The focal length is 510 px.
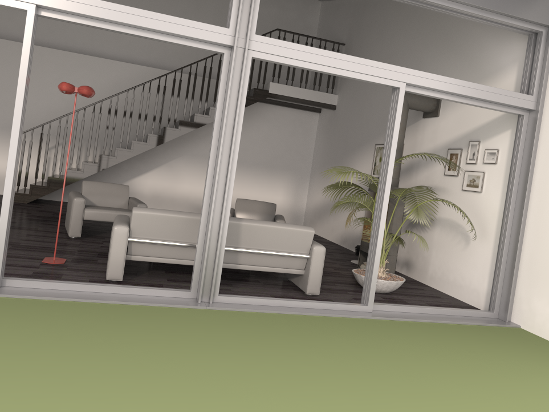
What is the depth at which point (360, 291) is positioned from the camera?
578 centimetres

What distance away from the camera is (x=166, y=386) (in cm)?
276

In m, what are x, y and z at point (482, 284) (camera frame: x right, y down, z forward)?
(2.36, 0.89, 5.78)

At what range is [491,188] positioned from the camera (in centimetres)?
579

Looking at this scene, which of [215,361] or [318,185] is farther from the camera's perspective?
[318,185]

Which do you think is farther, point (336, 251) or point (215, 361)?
point (336, 251)

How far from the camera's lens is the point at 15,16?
34.7 feet

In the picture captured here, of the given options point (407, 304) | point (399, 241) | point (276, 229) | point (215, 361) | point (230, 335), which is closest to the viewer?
point (215, 361)

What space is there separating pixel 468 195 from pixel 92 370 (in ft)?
15.9

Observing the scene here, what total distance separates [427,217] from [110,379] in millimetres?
5210

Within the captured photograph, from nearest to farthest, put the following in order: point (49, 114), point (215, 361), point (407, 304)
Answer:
point (215, 361) → point (407, 304) → point (49, 114)

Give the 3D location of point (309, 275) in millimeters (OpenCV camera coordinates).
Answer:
(354, 708, 5167)

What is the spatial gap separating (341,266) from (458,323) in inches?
97.8

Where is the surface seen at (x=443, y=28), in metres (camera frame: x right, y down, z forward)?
(2.41, -2.52, 7.05)

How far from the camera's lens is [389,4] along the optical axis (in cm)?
877

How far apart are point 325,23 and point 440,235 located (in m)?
7.11

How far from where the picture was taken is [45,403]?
2.41 meters

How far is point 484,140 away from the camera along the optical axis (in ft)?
19.6

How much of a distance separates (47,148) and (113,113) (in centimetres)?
166

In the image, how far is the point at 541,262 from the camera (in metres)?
4.99

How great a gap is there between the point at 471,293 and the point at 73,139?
7.25 meters

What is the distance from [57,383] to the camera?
262 cm

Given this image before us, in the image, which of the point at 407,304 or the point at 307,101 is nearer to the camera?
the point at 407,304
